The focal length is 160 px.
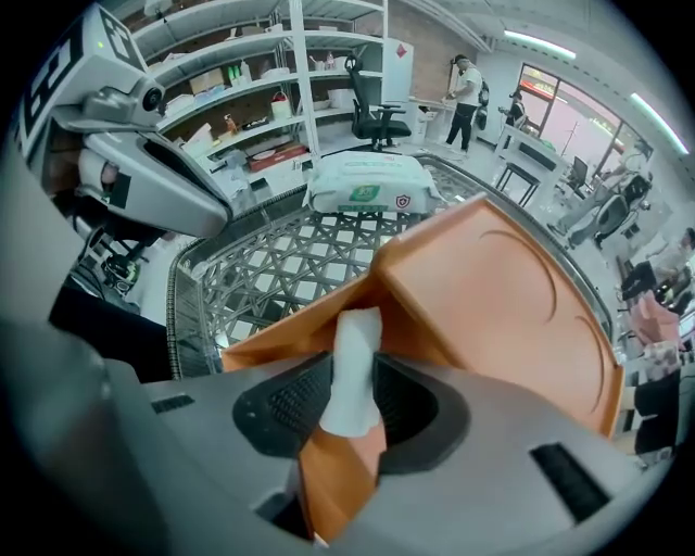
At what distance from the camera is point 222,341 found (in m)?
0.147

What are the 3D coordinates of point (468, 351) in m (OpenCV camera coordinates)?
(0.059, 0.040, 0.068)

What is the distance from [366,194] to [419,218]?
98 millimetres

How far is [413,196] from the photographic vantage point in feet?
0.640

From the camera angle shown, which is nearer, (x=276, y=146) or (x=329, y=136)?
(x=276, y=146)

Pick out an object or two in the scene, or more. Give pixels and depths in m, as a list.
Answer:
- orange box [489,293]: 0.082 m

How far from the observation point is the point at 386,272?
9.1 centimetres

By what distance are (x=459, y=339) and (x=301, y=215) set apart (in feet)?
0.840

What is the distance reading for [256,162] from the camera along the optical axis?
1344mm

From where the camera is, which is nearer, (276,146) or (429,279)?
(429,279)

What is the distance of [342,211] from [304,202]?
56 mm

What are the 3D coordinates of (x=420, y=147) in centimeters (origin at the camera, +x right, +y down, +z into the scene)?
(111.1, -203.2, 215.5)

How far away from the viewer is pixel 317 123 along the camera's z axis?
173.6cm

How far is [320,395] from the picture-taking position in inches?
3.21

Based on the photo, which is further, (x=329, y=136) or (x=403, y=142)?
(x=403, y=142)

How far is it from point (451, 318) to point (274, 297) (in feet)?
0.573

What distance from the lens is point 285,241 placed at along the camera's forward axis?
21.9 cm

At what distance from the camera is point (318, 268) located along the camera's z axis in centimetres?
19.5
